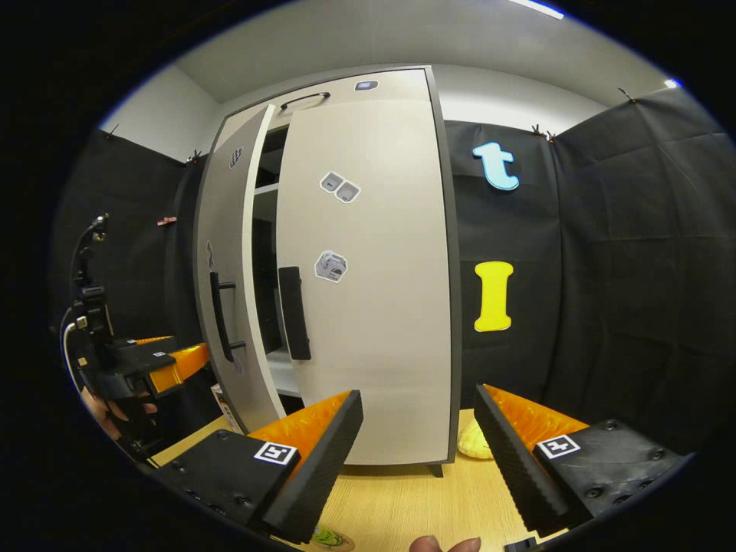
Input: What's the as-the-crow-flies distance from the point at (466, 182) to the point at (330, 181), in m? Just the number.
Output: 0.765
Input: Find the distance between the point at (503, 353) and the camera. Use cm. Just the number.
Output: 88.5
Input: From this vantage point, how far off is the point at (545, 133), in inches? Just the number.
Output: 34.6
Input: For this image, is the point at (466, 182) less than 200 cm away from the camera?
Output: Yes.
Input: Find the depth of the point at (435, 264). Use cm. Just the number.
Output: 34.6
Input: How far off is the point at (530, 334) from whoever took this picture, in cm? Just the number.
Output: 86.1
